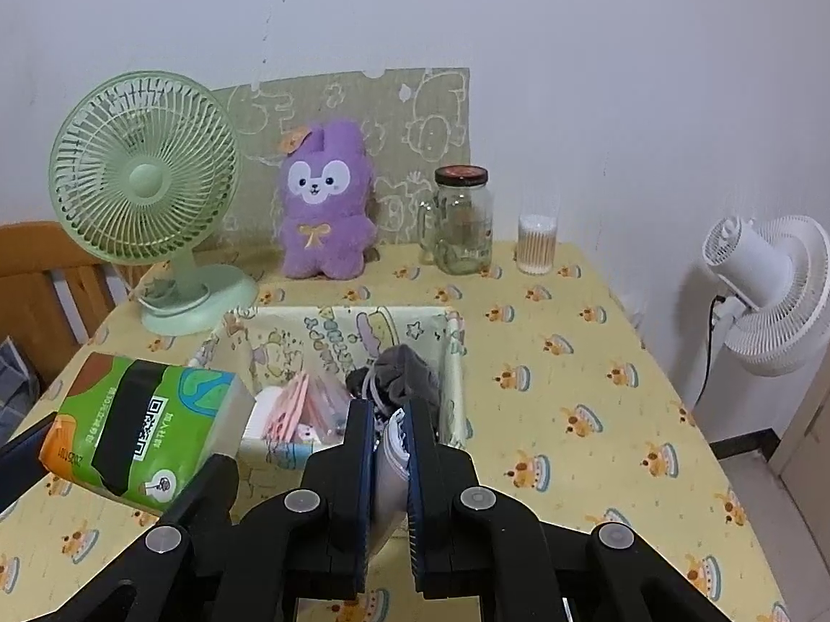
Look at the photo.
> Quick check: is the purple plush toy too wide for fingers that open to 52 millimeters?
yes
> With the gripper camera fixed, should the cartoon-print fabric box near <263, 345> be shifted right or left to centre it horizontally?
right
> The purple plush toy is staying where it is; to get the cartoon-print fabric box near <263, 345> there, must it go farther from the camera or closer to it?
farther
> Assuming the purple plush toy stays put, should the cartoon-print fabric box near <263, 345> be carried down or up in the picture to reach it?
up
